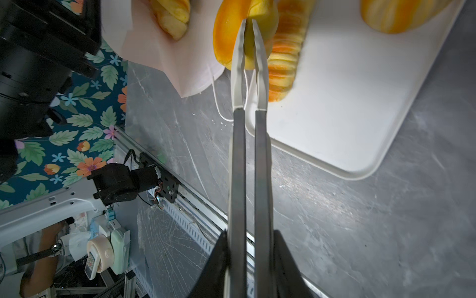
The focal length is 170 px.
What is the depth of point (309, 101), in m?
0.262
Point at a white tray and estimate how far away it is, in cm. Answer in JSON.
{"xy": [334, 123], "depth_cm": 24.6}
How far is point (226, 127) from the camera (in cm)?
36.0
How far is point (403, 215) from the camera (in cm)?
21.6
